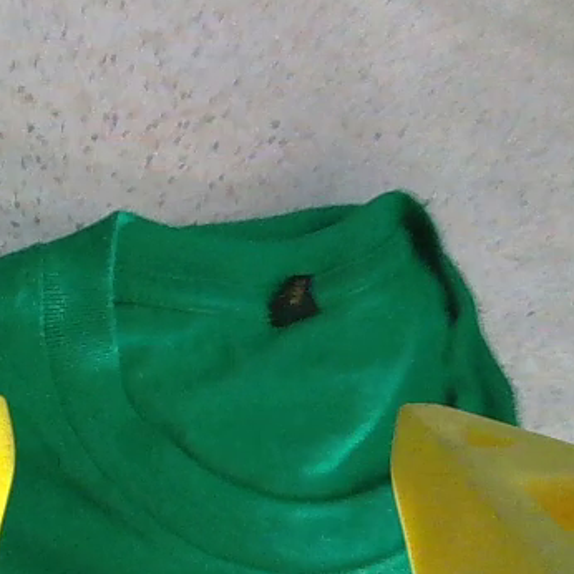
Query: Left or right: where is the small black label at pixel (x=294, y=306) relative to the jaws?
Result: right
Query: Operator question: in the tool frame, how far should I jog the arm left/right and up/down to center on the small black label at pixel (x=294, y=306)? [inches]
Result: right by 1.1in, then down by 1.9in
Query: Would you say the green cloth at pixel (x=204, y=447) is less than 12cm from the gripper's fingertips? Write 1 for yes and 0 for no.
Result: 1
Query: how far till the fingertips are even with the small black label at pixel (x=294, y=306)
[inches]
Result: 3.8in
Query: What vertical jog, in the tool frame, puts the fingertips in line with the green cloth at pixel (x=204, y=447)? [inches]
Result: down by 2.5in
